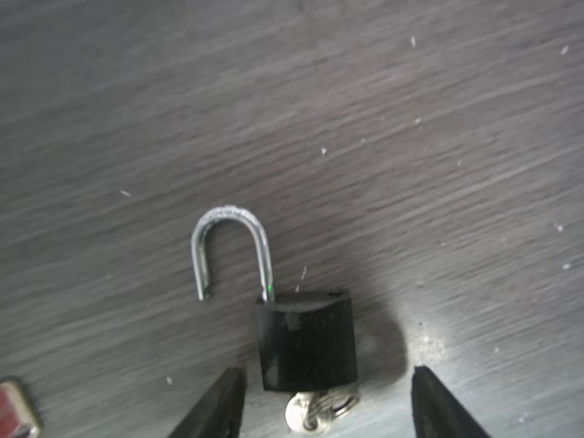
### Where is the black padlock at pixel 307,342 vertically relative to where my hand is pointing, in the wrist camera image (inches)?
Target offset 0.8 inches up.

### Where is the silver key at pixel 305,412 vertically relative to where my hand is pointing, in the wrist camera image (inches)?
Target offset 0.4 inches down.

